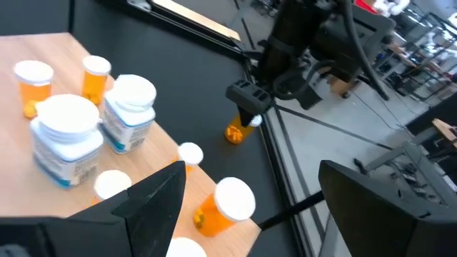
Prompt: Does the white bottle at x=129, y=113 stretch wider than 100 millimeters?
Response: Nope.

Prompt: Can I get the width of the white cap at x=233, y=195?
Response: 45 millimeters.

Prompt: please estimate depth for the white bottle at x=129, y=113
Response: 231 millimeters.

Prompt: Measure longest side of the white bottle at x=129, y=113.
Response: 90 millimeters.

